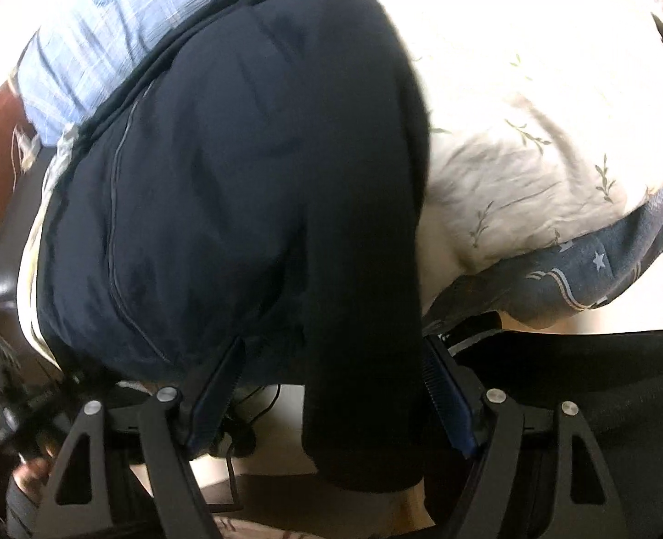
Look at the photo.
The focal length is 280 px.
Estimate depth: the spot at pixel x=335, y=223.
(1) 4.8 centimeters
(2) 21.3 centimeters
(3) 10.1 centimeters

3

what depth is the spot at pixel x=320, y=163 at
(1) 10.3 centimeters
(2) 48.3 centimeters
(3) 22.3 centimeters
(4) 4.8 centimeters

1

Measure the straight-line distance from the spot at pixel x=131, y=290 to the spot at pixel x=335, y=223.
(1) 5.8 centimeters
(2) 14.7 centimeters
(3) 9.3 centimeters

2

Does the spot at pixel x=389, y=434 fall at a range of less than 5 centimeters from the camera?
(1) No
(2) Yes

1

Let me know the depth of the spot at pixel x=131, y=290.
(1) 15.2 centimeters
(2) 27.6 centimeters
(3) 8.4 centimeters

1

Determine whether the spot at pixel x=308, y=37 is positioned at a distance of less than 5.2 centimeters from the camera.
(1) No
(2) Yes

1

